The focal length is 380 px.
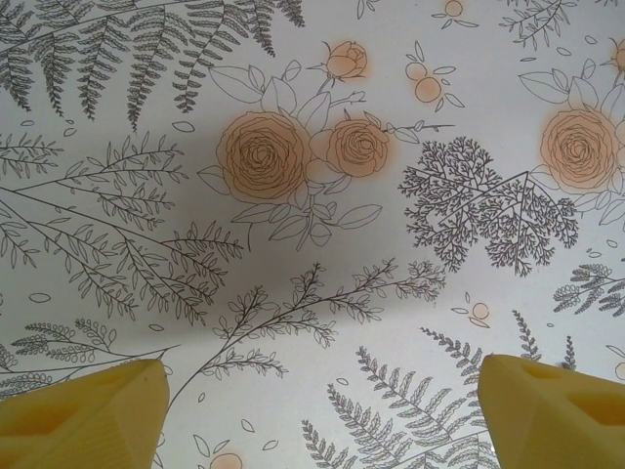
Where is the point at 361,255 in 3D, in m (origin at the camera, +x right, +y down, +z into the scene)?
(0.020, 0.009, 0.165)

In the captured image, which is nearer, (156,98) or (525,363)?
(525,363)

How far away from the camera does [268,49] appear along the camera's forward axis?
168 millimetres

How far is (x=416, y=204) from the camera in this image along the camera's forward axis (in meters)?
0.169

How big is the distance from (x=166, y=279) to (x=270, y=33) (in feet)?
0.382

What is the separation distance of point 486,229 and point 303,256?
84 mm

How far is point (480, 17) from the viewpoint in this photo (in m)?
0.178

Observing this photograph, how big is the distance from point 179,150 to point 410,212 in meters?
0.103

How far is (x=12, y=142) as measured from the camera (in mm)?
155

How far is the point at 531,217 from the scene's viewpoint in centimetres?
17.3

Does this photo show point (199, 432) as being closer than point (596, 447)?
No

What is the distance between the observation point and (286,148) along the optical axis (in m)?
0.165

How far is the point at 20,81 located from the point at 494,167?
20.8 cm

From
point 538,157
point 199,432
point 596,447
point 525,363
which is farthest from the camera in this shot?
point 538,157

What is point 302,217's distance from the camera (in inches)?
6.44

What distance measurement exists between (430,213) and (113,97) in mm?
145

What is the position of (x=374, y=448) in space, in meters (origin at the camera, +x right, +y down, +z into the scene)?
(0.025, 0.090, 0.159)

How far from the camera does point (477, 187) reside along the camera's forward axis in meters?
0.172

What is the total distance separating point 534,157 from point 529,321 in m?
0.075

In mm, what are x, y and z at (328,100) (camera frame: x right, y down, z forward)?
(6, -60, 168)

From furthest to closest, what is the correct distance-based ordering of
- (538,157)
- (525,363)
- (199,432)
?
(538,157) > (199,432) > (525,363)

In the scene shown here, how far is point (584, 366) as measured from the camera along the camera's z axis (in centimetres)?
17.0

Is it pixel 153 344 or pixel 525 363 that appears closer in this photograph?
pixel 525 363
